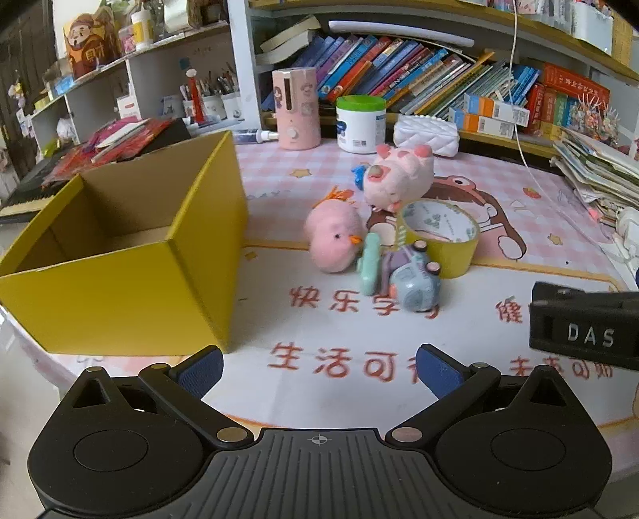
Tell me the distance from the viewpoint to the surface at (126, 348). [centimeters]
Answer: ~21.5 cm.
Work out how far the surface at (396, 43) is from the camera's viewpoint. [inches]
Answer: ~18.7 in.
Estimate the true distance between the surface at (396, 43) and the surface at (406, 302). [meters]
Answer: ~0.576 m.
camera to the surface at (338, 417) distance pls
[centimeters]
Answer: ~18.9 cm.
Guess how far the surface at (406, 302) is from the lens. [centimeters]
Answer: ~23.6 cm.
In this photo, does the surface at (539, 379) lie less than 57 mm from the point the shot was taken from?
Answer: No.
